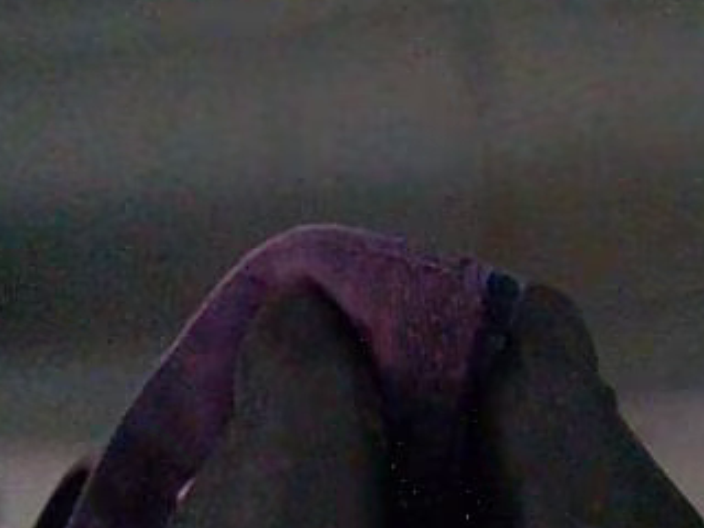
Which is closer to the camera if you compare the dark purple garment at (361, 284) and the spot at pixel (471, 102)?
the dark purple garment at (361, 284)
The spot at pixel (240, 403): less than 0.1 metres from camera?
yes
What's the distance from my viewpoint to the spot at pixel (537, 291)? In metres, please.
0.083 metres
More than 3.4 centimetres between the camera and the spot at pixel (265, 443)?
yes
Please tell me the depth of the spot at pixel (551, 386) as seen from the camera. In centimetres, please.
7.1 centimetres
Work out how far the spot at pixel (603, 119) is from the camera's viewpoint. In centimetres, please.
58.5 centimetres
